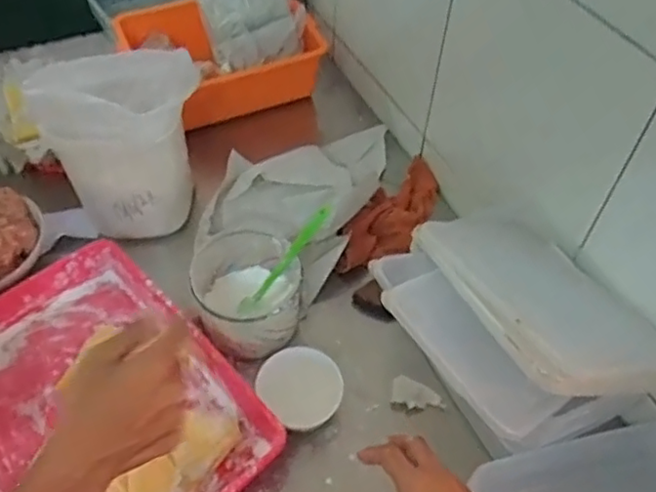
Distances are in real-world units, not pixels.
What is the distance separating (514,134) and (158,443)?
0.488m

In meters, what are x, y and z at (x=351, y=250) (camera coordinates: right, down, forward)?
(0.030, 0.005, 0.783)

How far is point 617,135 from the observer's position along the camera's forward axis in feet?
1.909

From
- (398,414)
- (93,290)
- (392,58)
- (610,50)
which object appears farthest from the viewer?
(392,58)

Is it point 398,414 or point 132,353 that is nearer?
point 132,353

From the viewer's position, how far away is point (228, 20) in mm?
941

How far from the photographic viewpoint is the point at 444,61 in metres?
0.790

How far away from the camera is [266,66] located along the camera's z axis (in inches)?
37.69

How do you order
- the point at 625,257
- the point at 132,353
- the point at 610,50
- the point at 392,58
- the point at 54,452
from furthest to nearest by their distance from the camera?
the point at 392,58 > the point at 625,257 > the point at 610,50 > the point at 132,353 > the point at 54,452

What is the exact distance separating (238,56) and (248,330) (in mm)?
438

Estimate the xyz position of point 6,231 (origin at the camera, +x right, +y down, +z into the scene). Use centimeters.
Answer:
(-38.7, -1.7, 74.0)

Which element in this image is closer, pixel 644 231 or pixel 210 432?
pixel 644 231

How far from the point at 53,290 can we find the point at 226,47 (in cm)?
42.4

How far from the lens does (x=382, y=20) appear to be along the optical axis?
35.49 inches

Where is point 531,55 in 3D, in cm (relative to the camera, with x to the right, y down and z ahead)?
(20.8, -19.5, 64.3)

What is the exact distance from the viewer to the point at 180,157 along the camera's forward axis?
0.780 meters

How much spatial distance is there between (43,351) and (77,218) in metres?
0.198

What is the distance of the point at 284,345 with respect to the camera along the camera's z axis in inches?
28.40

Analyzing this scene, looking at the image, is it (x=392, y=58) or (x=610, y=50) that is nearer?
(x=610, y=50)

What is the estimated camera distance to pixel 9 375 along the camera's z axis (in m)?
0.706

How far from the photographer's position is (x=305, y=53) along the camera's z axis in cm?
97.6

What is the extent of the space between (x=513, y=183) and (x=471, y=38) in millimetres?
173

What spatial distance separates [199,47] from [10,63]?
0.307 metres
